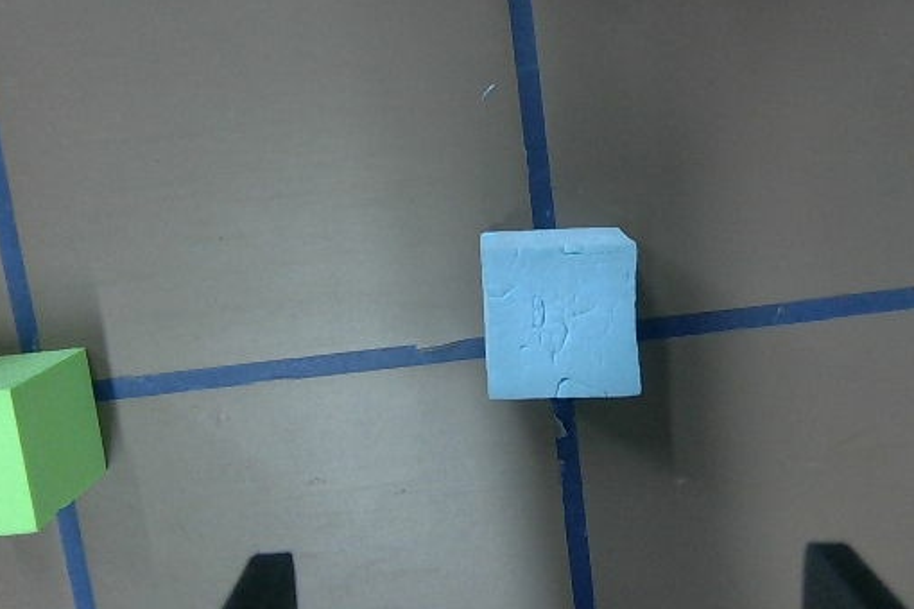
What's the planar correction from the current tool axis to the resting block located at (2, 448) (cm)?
Left by 20.2 centimetres; down by 3.3 centimetres
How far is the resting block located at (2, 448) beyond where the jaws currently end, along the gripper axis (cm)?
16.3 centimetres
